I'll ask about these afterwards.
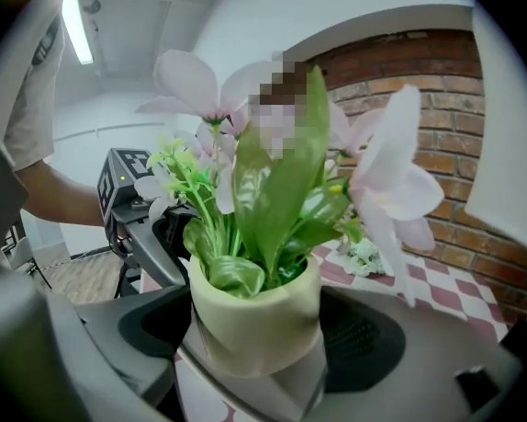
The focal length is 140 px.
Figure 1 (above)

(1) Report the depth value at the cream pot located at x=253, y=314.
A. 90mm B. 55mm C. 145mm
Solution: B
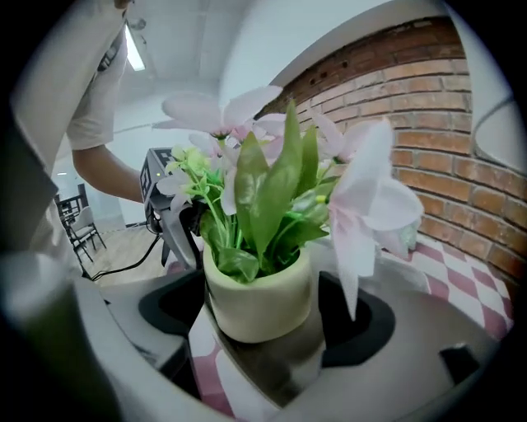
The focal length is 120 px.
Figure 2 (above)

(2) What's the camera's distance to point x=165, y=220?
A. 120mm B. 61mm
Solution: A
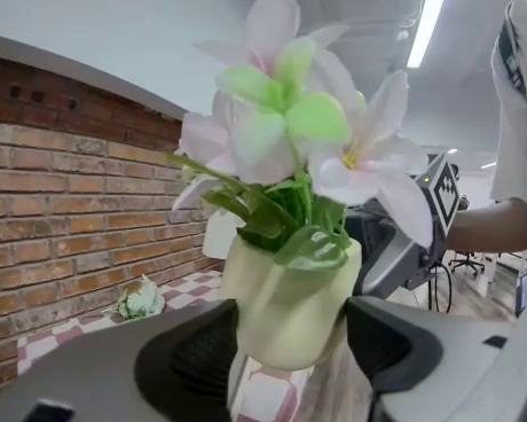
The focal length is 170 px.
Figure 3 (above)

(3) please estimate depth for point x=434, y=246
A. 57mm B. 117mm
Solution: B
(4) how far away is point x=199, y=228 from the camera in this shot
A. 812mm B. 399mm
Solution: A
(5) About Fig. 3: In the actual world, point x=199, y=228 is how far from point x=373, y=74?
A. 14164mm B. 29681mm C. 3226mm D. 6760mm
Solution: C
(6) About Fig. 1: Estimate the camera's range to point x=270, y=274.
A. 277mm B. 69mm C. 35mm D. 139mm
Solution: B
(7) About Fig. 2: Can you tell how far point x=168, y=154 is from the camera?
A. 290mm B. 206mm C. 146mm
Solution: C
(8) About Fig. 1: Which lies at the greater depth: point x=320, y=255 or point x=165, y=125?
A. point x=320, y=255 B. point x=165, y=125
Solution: B
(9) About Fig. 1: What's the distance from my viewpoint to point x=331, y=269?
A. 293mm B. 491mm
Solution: A
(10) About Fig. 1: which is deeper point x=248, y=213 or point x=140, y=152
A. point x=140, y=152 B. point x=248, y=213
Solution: A
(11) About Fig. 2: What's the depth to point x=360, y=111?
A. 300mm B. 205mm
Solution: A
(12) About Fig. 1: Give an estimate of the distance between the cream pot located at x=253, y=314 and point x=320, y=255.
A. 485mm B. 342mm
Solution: B
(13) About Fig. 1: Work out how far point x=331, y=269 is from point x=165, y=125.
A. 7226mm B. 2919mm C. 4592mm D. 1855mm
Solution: B
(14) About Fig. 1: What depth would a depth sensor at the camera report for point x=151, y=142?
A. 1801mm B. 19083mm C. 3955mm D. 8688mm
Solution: A
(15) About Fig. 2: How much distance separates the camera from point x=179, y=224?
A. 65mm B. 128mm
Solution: B
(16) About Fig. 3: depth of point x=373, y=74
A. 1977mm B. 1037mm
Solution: A
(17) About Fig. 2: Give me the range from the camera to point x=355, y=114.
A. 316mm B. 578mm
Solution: A
